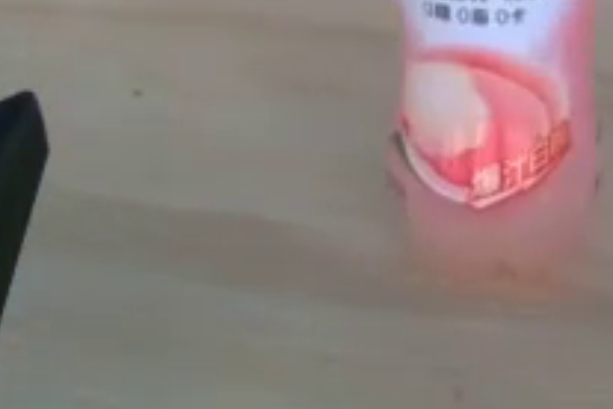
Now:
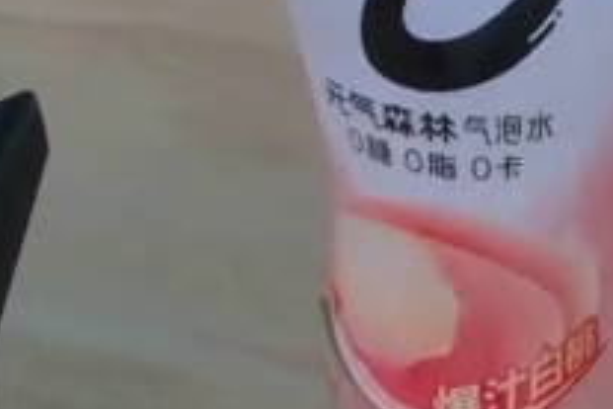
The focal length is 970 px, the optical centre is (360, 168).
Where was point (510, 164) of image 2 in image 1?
[518, 13]
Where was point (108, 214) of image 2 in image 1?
[199, 132]
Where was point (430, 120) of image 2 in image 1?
out of view
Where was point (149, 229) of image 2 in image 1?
[232, 140]
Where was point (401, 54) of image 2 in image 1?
out of view
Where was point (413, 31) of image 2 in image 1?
out of view
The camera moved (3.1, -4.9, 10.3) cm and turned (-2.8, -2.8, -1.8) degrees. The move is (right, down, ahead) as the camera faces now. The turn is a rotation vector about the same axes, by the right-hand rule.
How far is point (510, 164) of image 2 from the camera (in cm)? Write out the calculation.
In image 1: (518, 13)
Lens distortion: small
With the camera's turn undone = (518, 13) rotated by (2.8, 2.8, 1.8) degrees = (574, -32)
Disparity in y = -32 - 164 = -196 px
Pixels from centre = -32 - 168 = -200 px
Depth = (focal length × move down - pixels from centre × move ahead) / disparity = (970 × (-4.9) - (-200) × 10.3) / (-196) = (-4753 - (-2060)) / (-196) = -2693 / (-196) = 13.7 cm
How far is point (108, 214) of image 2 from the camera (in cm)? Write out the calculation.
In image 1: (199, 132)
Lens distortion: small
With the camera's turn undone = (199, 132) rotated by (2.8, 2.8, 1.8) degrees = (249, 81)
Disparity in x = 249 - 108 = 141 px
Pixels from centre = 249 - 360 = -111 px
Depth = (focal length × move right - pixels from centre × move ahead) / disparity = (970 × 3.1 - (-111) × 10.3) / 141 = (3007 - (-1143.3)) / 141 = 4150.3 / 141 = 29.4 cm
